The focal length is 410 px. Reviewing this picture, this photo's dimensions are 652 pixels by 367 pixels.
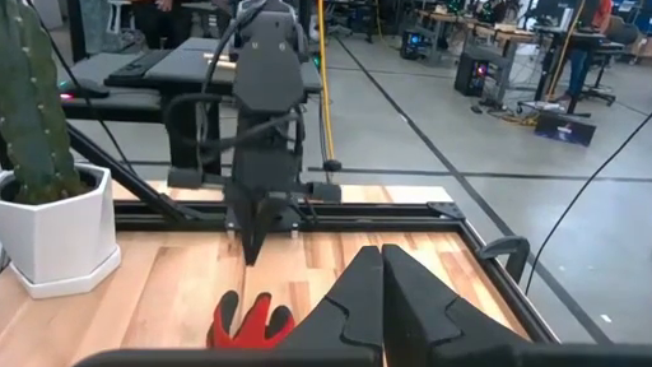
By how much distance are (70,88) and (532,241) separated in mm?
2345

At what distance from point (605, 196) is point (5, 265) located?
347.7 centimetres

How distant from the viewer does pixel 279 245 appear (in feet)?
2.275

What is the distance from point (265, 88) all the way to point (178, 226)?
0.414 meters

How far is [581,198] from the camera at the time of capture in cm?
292.1

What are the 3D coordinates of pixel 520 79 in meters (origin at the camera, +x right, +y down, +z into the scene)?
(2.439, -1.299, 5.078)

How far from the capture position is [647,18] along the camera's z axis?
17.123 feet

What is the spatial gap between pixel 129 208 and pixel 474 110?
4.593m

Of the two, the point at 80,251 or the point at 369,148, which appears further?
the point at 369,148

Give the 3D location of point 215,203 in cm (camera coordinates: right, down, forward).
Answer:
(-20.0, 3.7, 75.9)

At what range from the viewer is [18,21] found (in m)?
0.433

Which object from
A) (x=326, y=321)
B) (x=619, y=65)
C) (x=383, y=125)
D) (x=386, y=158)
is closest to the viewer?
(x=326, y=321)

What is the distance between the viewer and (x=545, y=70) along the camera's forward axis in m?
4.484

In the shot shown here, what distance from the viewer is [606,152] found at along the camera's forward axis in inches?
149.29

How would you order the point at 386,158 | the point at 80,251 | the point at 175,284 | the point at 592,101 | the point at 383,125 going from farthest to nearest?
1. the point at 592,101
2. the point at 383,125
3. the point at 386,158
4. the point at 175,284
5. the point at 80,251

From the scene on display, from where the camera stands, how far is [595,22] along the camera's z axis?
3.957 m

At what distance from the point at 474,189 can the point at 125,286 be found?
2719 millimetres

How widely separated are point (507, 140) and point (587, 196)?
3.586 feet

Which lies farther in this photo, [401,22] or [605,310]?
[401,22]

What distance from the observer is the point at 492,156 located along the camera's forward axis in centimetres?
351.1

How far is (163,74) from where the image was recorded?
41.75 inches

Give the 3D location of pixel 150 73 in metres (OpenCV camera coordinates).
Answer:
(-0.445, -0.280, 1.067)

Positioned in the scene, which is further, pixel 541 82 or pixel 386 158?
pixel 541 82
